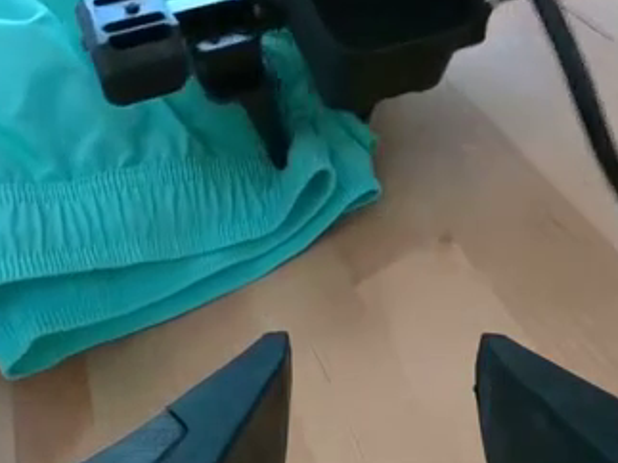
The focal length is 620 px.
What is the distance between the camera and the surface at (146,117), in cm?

28.2

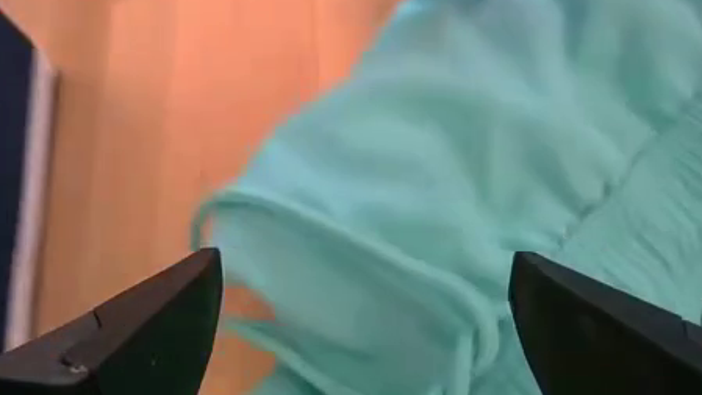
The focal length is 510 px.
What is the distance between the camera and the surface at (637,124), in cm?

20.6

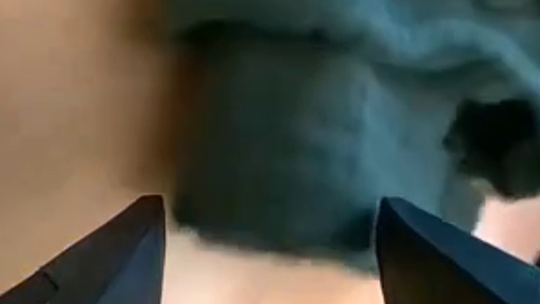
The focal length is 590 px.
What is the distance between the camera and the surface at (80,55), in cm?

10.5

